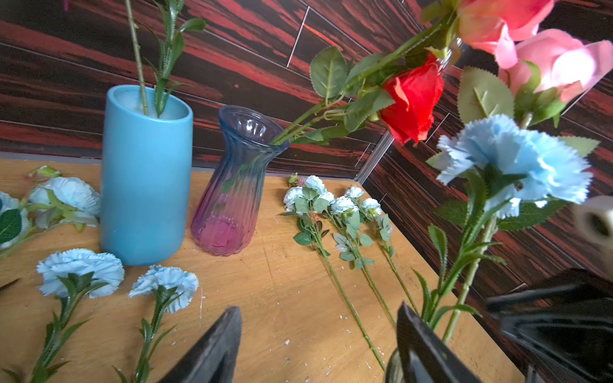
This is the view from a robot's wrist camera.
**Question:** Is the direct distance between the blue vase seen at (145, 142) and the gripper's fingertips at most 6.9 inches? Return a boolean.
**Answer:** false

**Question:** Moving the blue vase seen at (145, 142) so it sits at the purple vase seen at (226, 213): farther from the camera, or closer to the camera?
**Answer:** farther

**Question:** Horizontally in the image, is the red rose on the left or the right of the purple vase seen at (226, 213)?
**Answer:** right

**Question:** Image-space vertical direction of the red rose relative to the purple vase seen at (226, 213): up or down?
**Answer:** up

